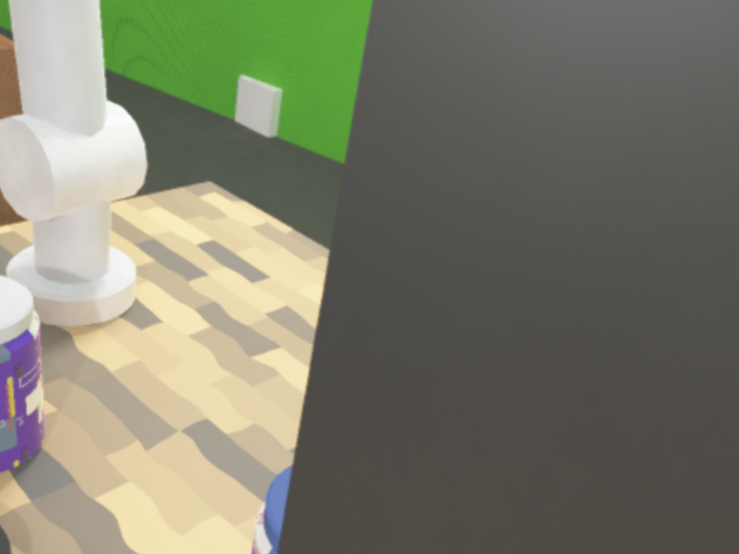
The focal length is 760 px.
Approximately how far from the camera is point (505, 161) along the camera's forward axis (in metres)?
0.212

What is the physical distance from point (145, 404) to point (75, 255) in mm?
166

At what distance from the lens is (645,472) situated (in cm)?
23.8

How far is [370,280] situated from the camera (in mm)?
241

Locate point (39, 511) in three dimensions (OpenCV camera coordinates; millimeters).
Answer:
(-230, 164, 519)

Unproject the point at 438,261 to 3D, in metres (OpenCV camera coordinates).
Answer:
(0.021, -0.005, 0.231)

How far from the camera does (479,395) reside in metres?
0.246

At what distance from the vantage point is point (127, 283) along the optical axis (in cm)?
73.7

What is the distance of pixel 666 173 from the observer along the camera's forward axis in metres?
0.200

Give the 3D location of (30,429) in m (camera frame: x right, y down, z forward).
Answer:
(-0.247, 0.111, 0.543)

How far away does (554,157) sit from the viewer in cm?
20.8

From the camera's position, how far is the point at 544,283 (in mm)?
223

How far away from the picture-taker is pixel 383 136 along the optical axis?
0.220m
